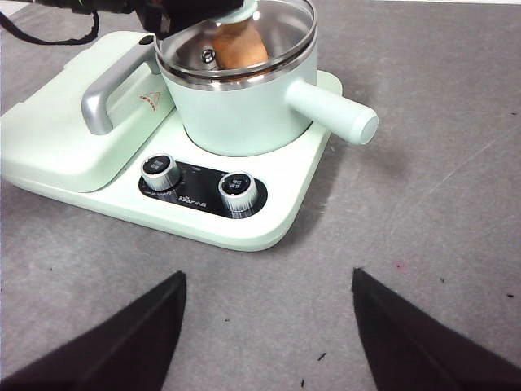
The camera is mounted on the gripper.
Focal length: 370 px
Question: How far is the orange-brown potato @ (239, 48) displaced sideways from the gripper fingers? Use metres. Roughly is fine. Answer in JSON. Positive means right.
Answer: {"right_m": -0.03}

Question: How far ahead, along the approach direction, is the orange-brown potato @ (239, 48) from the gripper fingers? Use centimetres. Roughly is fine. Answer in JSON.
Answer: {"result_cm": 27}

